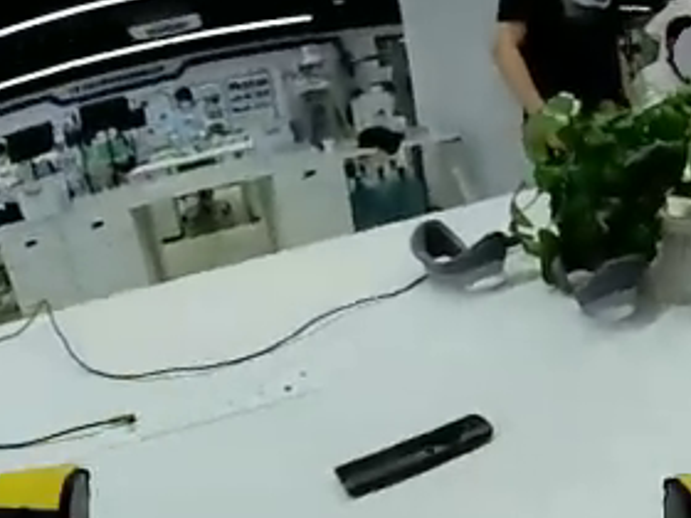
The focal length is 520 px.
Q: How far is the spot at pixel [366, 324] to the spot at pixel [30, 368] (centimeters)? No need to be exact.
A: 58 cm
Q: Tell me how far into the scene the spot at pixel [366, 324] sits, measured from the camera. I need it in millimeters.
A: 752 mm
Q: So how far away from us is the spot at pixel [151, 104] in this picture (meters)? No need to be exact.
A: 5.03 m
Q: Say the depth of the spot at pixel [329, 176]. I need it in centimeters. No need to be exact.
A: 281 cm
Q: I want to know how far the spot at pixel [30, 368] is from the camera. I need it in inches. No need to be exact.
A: 30 in
